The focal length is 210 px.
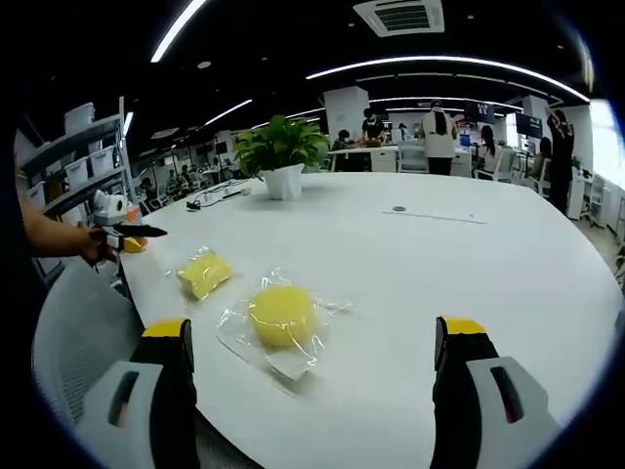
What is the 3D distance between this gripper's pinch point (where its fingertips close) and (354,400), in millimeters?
108

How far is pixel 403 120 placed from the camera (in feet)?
17.268

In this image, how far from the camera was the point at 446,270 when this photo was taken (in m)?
0.283

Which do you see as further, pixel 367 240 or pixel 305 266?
pixel 367 240

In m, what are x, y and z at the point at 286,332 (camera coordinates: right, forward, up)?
(-0.029, 0.199, -0.109)

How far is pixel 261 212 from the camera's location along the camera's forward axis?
27.66 inches

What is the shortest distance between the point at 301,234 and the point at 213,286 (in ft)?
0.784

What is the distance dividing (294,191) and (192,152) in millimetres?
6412

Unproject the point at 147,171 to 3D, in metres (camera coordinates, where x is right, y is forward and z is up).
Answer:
(-5.171, 4.654, 1.841)

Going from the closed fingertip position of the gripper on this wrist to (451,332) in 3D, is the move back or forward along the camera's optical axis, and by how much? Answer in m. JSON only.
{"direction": "back", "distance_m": 0.054}

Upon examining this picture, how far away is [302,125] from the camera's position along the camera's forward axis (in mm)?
705

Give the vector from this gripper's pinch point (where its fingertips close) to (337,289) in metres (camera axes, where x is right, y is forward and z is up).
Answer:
(0.023, 0.169, -0.033)

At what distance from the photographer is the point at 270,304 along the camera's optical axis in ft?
0.750

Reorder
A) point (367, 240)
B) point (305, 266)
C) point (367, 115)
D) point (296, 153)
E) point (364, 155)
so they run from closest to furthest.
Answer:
point (305, 266)
point (367, 240)
point (296, 153)
point (364, 155)
point (367, 115)

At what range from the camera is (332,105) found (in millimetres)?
5081

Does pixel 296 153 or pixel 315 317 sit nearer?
pixel 315 317

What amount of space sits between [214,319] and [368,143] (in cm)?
392.9

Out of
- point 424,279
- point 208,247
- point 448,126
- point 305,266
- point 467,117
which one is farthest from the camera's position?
point 467,117

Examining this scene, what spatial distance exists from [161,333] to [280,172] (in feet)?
2.337

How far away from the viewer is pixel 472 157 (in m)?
2.376

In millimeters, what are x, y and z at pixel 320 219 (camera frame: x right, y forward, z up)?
(18, 557, 31)

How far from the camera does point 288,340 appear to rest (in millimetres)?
203

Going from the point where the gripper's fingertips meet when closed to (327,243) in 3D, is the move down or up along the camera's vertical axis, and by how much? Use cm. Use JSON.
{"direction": "up", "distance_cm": 2.8}

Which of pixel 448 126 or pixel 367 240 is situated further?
pixel 448 126

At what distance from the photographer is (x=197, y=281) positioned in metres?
0.301

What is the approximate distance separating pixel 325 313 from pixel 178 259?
1.409 feet
